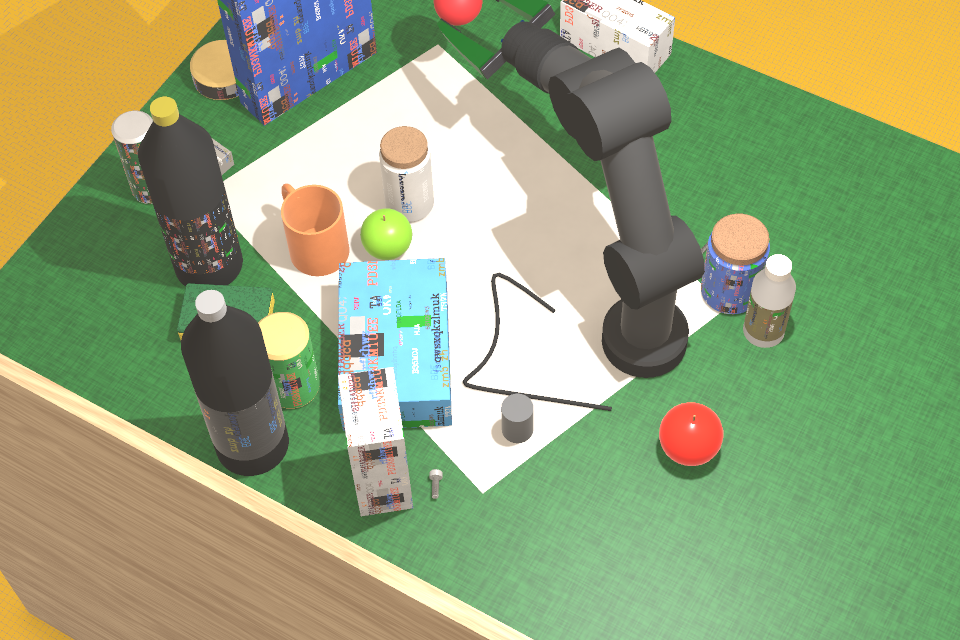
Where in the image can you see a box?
[618, 29]

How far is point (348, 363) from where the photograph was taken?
193.2 centimetres

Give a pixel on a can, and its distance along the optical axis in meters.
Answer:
[290,358], 1.876 meters

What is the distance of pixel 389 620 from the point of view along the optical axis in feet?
5.344

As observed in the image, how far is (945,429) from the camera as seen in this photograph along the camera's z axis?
194.0 centimetres

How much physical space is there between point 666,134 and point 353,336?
0.536 meters

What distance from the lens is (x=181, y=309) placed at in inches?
79.57

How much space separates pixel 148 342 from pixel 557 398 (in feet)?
1.685

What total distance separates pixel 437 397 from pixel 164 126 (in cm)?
43.9

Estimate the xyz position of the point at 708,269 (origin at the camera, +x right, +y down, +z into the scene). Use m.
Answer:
(0.277, -0.061, 1.984)

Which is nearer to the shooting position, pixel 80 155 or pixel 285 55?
pixel 285 55

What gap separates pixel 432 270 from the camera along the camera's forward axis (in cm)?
200.0

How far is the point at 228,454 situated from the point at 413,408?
0.221m

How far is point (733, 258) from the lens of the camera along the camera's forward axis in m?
1.931

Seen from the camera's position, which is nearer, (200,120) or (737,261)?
(737,261)

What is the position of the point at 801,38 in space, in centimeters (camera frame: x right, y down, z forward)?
(62.9, -55.1, 319.8)

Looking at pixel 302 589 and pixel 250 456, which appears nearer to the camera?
pixel 302 589

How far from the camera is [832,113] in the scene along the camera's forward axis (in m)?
2.199

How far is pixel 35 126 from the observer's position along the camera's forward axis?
3.124 metres
